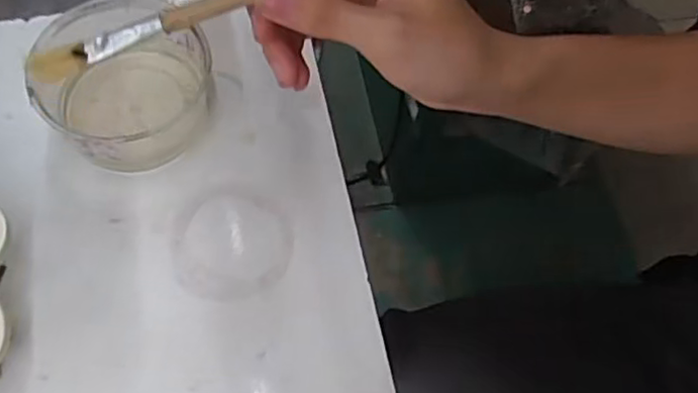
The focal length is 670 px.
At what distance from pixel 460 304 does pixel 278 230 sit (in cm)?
15.0

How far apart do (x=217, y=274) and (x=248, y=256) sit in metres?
0.024

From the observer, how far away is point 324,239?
453mm

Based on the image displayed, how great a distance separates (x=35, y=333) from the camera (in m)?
0.412

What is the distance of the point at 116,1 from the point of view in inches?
17.72

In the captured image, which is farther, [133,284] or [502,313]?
[502,313]

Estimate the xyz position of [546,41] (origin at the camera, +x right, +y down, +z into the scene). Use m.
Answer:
(0.094, -0.075, 0.323)

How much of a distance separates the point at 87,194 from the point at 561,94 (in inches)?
12.31

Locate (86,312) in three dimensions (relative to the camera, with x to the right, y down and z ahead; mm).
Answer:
(-167, 73, 423)

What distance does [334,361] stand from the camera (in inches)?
16.67

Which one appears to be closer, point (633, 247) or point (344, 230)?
point (344, 230)

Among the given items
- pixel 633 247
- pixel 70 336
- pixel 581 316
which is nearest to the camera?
pixel 70 336

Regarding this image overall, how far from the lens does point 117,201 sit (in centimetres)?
45.4

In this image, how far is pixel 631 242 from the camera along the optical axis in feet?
3.607

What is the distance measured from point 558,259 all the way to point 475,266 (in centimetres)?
13.9

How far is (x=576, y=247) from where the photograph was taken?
112.0 centimetres

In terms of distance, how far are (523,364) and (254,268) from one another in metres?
0.183

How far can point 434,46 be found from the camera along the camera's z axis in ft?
0.918

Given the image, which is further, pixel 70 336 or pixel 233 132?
pixel 233 132

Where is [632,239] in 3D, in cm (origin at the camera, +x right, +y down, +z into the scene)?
(44.6, 6.6, 109.9)

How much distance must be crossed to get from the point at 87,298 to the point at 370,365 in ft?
0.604

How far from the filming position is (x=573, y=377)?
42.7 centimetres

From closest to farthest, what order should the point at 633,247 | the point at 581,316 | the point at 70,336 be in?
the point at 70,336, the point at 581,316, the point at 633,247
